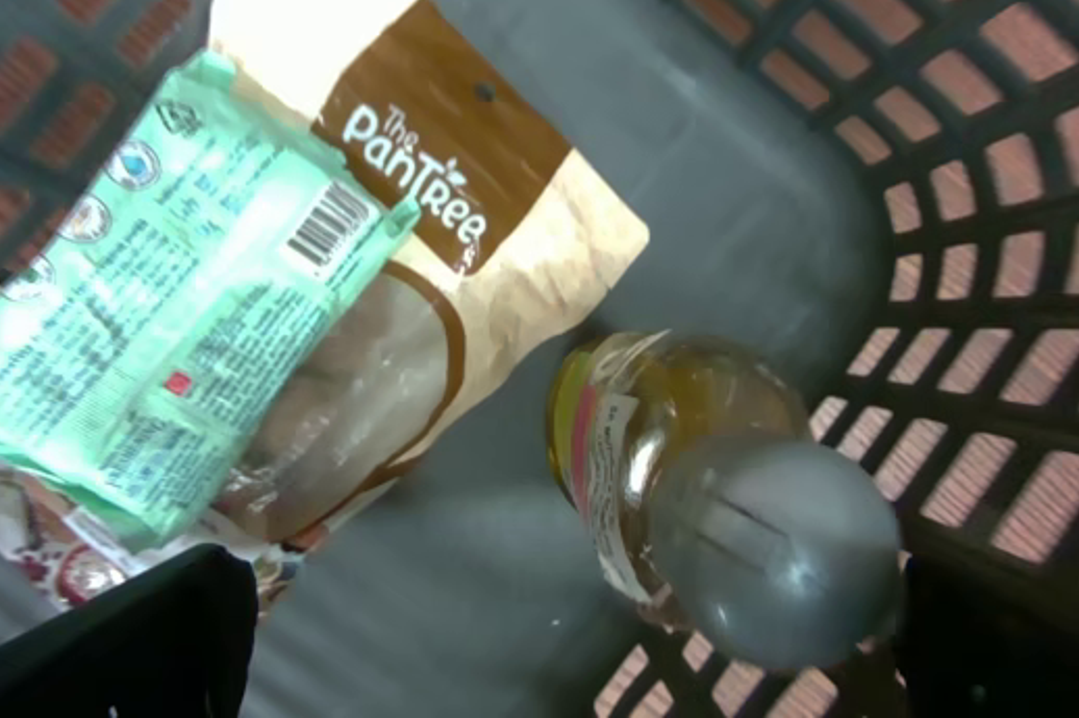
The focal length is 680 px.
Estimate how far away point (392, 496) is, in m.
0.242
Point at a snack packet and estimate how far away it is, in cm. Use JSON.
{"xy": [107, 381], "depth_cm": 17.1}
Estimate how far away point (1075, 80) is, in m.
0.164
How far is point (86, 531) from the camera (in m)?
0.205
